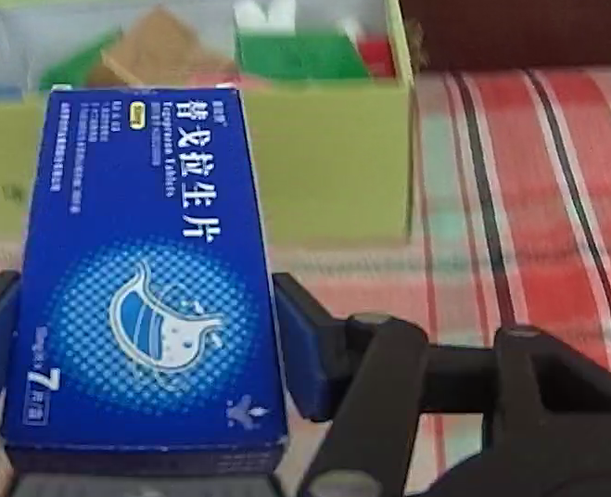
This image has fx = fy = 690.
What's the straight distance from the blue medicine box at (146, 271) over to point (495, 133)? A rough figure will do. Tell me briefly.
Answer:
Close to 30 cm.
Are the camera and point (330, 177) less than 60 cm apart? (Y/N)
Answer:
Y
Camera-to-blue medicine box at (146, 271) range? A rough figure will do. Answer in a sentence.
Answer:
The depth is 13 cm.
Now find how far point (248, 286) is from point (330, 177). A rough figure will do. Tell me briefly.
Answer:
17 cm
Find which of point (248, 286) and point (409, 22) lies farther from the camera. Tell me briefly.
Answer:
Probably point (409, 22).
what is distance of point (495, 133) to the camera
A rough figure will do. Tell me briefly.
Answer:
39 cm from the camera.
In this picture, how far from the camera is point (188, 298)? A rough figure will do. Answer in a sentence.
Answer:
It's about 13 cm away.
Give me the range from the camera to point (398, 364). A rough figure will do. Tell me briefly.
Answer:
About 9 cm.
